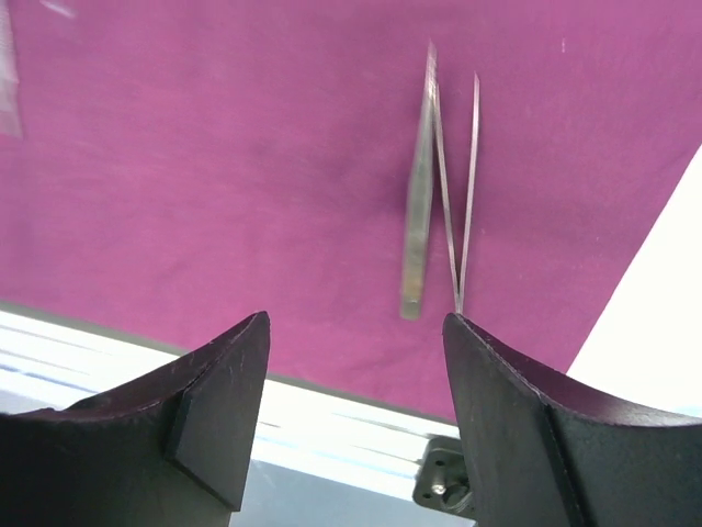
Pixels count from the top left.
The spot at (512, 31) vs the purple cloth at (219, 165): is the first one nearer the camera?
Answer:
Yes.
How far from the camera would you say the spot at (409, 279) is?
Answer:
About 0.223 m.
Give the depth of the spot at (259, 224) relative to the camera.
Answer:
About 0.226 m.
Compute the depth of the spot at (274, 134) in camera coordinates.
Answer:
About 0.199 m.
What depth does the camera see the spot at (25, 313) at?
Answer:
About 0.307 m.
